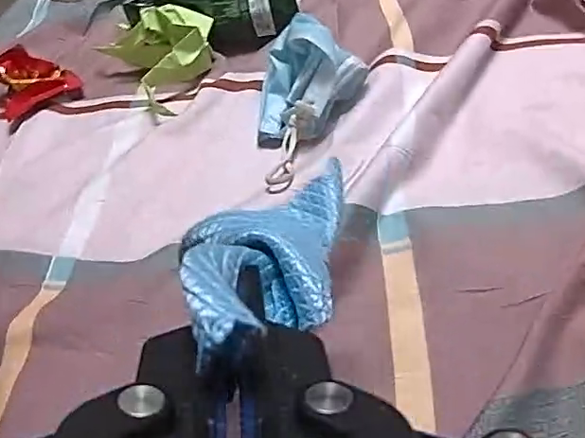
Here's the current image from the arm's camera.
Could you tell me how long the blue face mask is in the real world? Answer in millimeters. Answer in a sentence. It's about 79 millimeters long.
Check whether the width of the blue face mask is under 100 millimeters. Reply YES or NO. YES.
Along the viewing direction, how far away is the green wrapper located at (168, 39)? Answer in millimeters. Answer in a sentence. The depth is 437 millimeters.
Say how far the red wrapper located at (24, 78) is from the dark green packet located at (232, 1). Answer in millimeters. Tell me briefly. Close to 192 millimeters.
